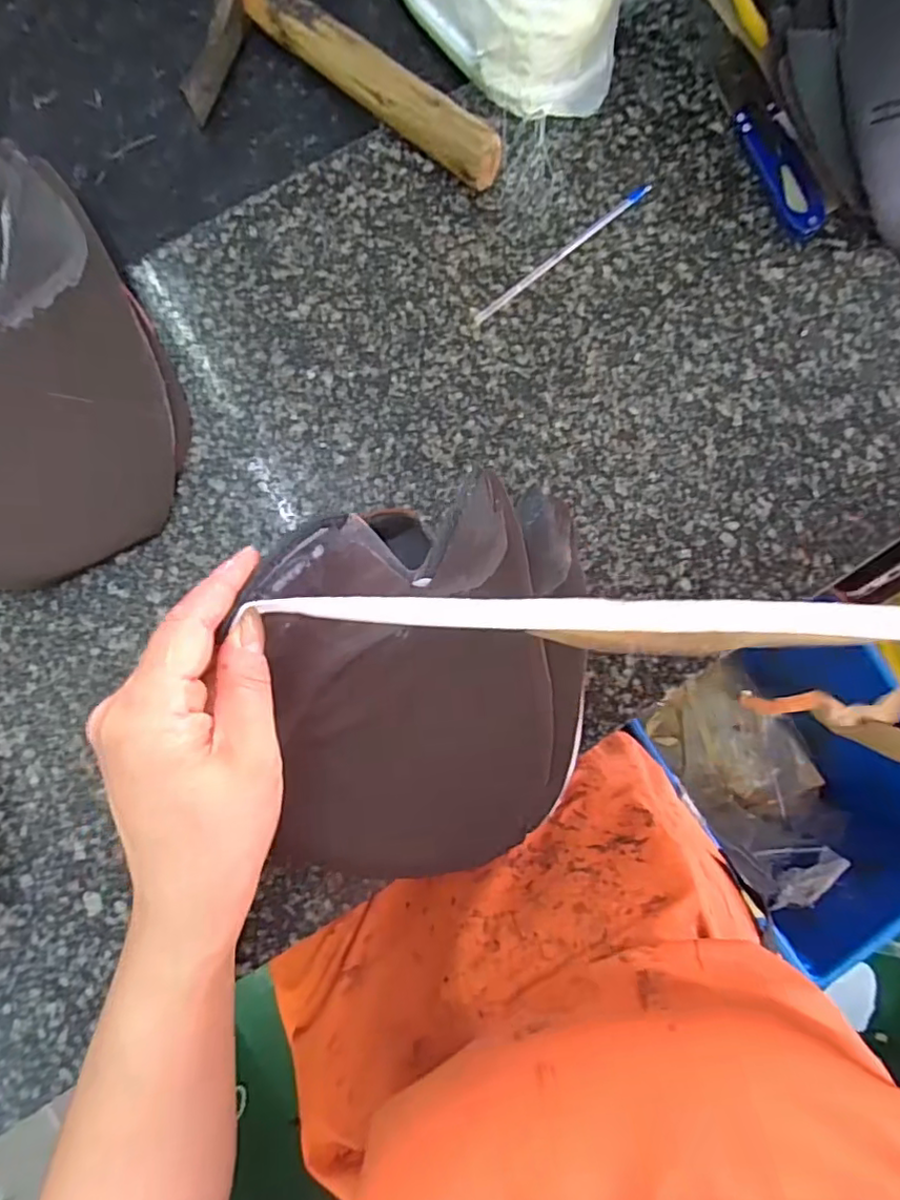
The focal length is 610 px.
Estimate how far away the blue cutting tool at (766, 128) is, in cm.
34.5
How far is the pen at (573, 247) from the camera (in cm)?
33.7
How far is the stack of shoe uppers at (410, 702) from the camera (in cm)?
29.2
